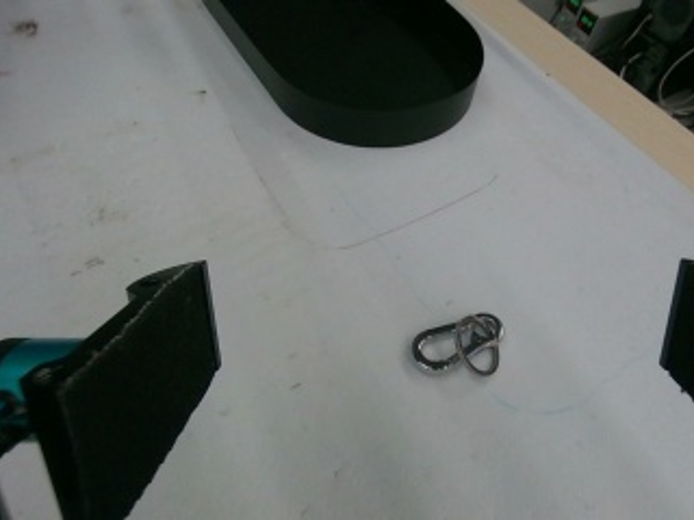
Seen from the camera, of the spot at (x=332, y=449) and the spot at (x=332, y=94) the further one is the spot at (x=332, y=94).
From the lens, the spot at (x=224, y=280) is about 10 inches away.
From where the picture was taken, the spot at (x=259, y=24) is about 15 inches away.
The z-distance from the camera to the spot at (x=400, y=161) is 12 inches.
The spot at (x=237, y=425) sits 8 inches from the camera.
